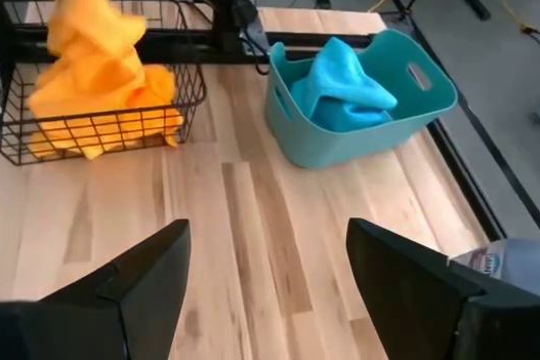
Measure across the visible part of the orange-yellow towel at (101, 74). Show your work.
True span ≈ 18.9 cm
Edges: (40, 74), (172, 74)
Apparent span = 172 − 40 = 132 px
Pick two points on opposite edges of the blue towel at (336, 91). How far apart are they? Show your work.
True span ≈ 12.0 cm
Edges: (312, 64), (367, 126)
Apparent span = √((367 − 312)² + (126 − 64)²) = 83 px
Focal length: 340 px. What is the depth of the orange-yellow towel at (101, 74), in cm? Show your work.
Depth = focal length × true span ÷ apparent span = 340 × 18.9 ÷ 132 = 48.7 cm
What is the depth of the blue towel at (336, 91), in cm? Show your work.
Depth = focal length × true span ÷ apparent span = 340 × 12.0 ÷ 83 = 49.2 cm
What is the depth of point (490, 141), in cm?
194.3
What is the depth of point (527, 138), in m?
2.004
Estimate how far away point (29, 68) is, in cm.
55.5
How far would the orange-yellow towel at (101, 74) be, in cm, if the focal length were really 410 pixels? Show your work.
Depth = focal length × true span ÷ apparent span = 410 × 18.9 ÷ 132 = 58.7 cm
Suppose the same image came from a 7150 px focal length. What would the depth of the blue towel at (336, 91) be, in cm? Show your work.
Depth = focal length × true span ÷ apparent span = 7150 × 12.0 ÷ 83 = 1033.7 cm
